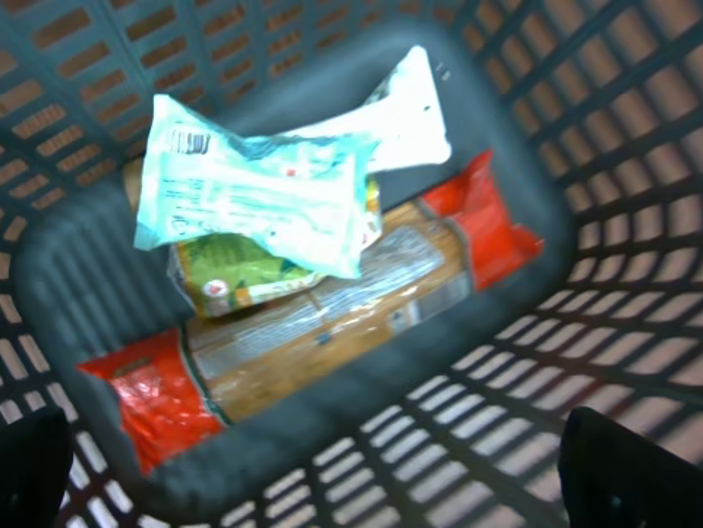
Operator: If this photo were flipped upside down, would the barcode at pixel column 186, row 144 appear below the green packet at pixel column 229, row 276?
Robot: yes
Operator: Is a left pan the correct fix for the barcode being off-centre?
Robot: yes
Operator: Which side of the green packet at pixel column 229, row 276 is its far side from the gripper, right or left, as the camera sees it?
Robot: left
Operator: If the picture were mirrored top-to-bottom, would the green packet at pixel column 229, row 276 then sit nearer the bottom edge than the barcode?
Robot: no
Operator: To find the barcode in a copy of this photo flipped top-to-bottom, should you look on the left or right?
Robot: left
